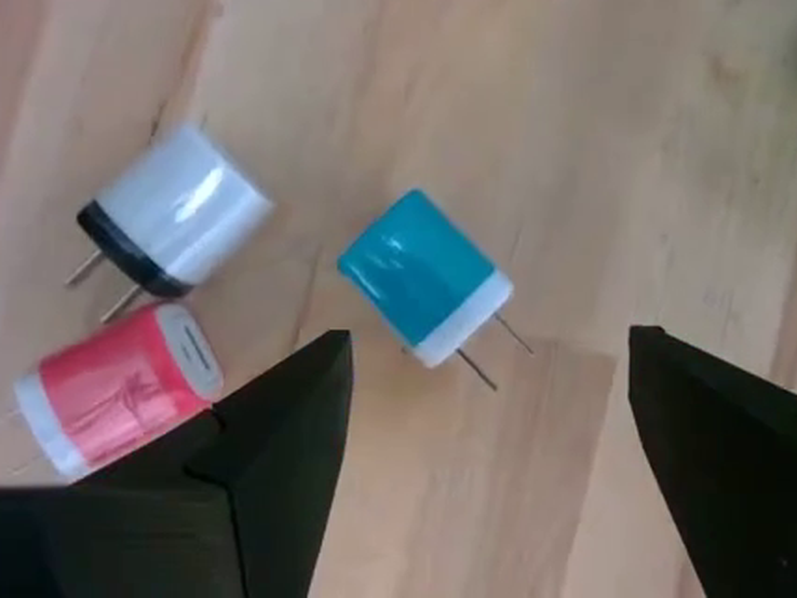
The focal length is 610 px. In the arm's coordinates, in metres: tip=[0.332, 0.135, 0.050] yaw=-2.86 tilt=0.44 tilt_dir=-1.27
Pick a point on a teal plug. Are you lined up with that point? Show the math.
Teal plug: at (419, 282)
Spot straight below the gripper: (485, 340)
Error right in the image ≈ -0.016 m
Error up in the image ≈ 0.015 m
Image right, in the arm's axes = (cos(yaw), sin(yaw)) = (cos(-2.86), sin(-2.86)) = (-0.961, -0.278)
Image up, in the arm's axes = (-sin(yaw), cos(yaw)) = (0.278, -0.961)
Move = error right × image right + error up × image up = -0.016 × (-0.961, -0.278) + 0.015 × (0.278, -0.961) = (0.020, -0.010) m
Goal = tip + move = (0.332, 0.135) + (0.020, -0.010) = (0.352, 0.125) m
Distance to move = √(0.020² + (-0.010)²) = 0.022 m
Lined up (within 0.02 m)? 0.022 ≥ 0.02, so no
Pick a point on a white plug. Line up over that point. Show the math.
White plug: at (174, 207)
Spot straight below the gripper: (485, 340)
Error right in the image ≈ -0.075 m
Error up in the image ≈ 0.032 m
Image right, in the arm's axes = (cos(yaw), sin(yaw)) = (cos(-2.86), sin(-2.86)) = (-0.961, -0.278)
Image up, in the arm's axes = (-sin(yaw), cos(yaw)) = (0.278, -0.961)
Move = error right × image right + error up × image up = -0.075 × (-0.961, -0.278) + 0.032 × (0.278, -0.961) = (0.081, -0.010) m
Goal = tip + move = (0.332, 0.135) + (0.081, -0.010) = (0.413, 0.125) m
Distance to move = √(0.081² + (-0.010)²) = 0.082 m
Already lined up (within 0.02 m)? 0.082 ≥ 0.02, so no
